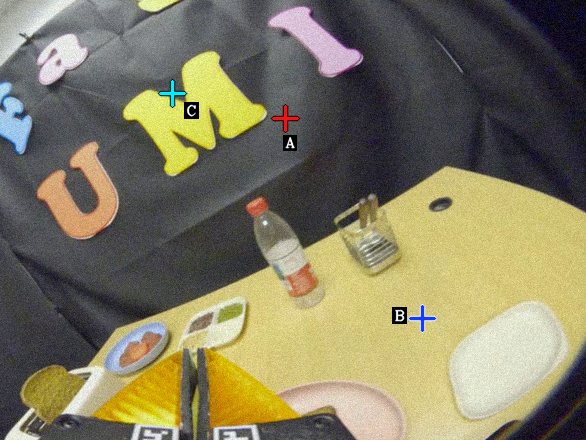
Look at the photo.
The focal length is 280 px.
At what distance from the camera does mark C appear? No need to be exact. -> 70cm
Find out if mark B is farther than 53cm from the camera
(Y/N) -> N
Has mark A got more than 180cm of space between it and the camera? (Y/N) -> N
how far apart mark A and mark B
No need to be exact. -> 68cm
